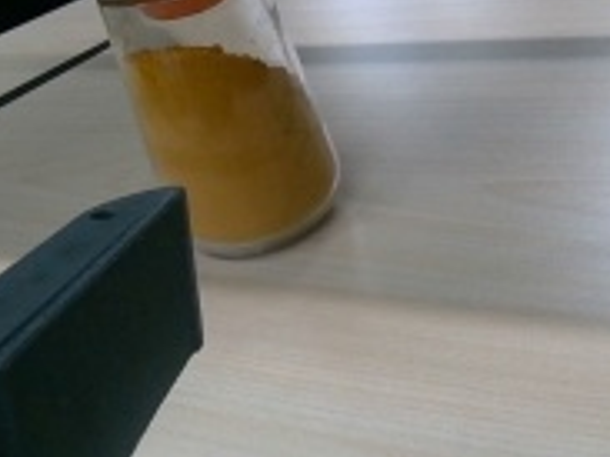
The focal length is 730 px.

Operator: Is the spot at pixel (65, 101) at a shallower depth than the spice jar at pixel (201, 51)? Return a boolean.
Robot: false
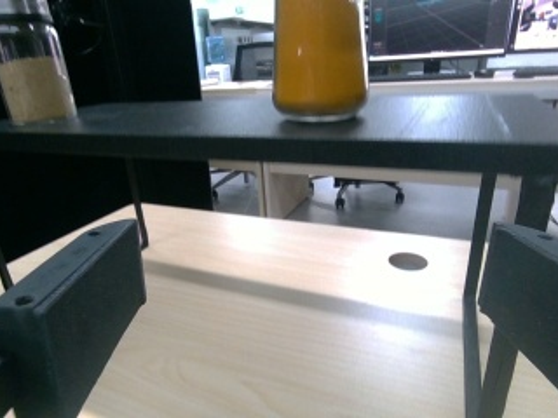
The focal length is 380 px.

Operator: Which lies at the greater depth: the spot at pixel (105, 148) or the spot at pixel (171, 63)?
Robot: the spot at pixel (171, 63)
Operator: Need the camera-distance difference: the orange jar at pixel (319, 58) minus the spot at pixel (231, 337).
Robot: about -94 mm
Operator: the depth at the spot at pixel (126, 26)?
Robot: about 1467 mm
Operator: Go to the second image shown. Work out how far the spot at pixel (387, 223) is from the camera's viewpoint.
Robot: about 2123 mm
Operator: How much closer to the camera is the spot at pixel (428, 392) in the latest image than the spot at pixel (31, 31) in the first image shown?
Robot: 328 mm
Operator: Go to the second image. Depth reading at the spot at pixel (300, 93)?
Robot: about 242 mm
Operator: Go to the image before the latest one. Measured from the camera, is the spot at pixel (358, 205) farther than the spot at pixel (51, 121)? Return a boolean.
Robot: false
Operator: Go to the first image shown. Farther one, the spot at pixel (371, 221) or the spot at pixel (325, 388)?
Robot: the spot at pixel (371, 221)
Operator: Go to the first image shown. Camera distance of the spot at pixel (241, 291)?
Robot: about 226 mm
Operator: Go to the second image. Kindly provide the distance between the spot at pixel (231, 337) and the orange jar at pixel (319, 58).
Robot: about 235 mm
